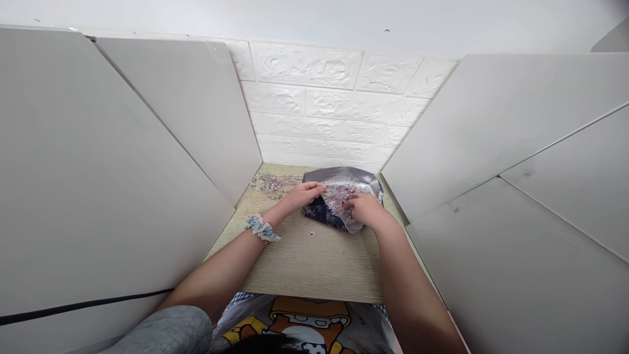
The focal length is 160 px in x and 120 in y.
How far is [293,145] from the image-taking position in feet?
1.49

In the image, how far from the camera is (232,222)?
0.34m

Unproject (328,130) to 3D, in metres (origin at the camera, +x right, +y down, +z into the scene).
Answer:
(0.041, -0.160, 0.399)

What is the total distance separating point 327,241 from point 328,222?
49 mm

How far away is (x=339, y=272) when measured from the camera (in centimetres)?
27.7

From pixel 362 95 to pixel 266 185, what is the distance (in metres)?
0.36

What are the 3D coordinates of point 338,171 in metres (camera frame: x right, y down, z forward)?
(0.072, -0.025, 0.435)

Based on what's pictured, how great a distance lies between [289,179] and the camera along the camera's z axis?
0.45 meters

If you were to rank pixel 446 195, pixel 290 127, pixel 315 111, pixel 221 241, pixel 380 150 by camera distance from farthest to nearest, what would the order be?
pixel 380 150 → pixel 290 127 → pixel 315 111 → pixel 221 241 → pixel 446 195

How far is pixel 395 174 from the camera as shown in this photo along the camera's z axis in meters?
0.41

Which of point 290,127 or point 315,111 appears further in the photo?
point 290,127

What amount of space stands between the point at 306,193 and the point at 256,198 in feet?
0.54

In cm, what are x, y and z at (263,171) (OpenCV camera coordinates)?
(-15.2, -2.5, 48.5)

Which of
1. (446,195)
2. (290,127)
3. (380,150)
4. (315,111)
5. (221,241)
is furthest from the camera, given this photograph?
(380,150)

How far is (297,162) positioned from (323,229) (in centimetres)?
28.2

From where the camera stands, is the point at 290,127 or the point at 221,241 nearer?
the point at 221,241

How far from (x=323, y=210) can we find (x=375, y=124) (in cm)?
29.3

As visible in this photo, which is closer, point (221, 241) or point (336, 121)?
point (221, 241)

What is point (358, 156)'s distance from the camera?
46.8cm

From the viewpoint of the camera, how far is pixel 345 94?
0.32 m

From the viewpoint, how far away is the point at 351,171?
1.469 feet

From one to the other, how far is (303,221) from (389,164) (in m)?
0.32

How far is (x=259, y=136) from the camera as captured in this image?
433 mm
